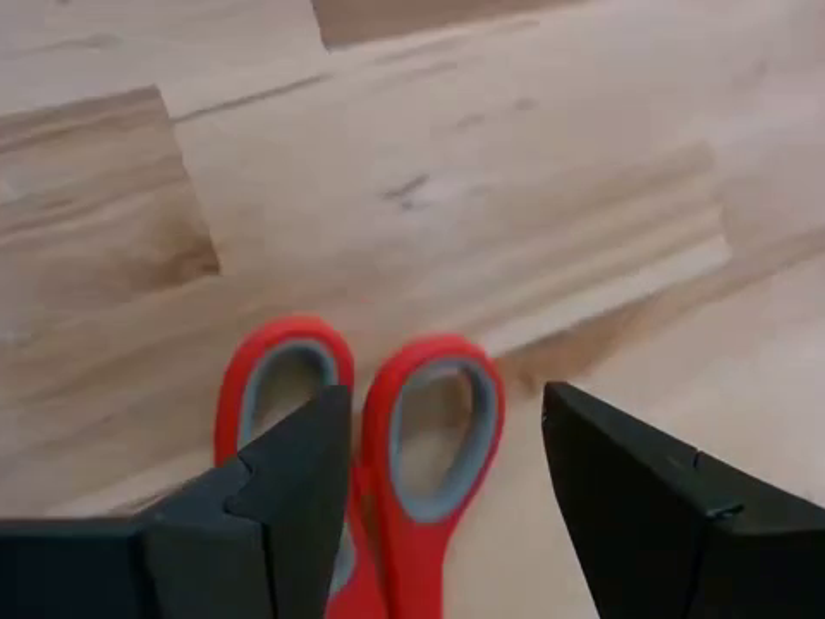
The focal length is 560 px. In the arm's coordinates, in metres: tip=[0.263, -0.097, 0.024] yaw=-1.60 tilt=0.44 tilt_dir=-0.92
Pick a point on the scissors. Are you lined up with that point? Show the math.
Scissors: at (420, 516)
Spot straight below the gripper: (407, 383)
Gap right in the image ≈ 0.005 m
Gap up in the image ≈ -0.036 m
Image right, in the arm's axes = (cos(yaw), sin(yaw)) = (cos(-1.60), sin(-1.60)) = (-0.029, -1.000)
Image up, in the arm's axes = (-sin(yaw), cos(yaw)) = (1.000, -0.029)
Move = gap right * image right + gap up * image up = 0.005 * (-0.029, -1.000) + (-0.036) * (1.000, -0.029) = (-0.036, -0.004) m
Target = tip + move = (0.263, -0.097) + (-0.036, -0.004) = (0.227, -0.101) m
Distance to move = sqrt((-0.036)^2 + (-0.004)^2) = 0.036 m
Lined up (within 0.02 m)? 0.036 >= 0.02, so no
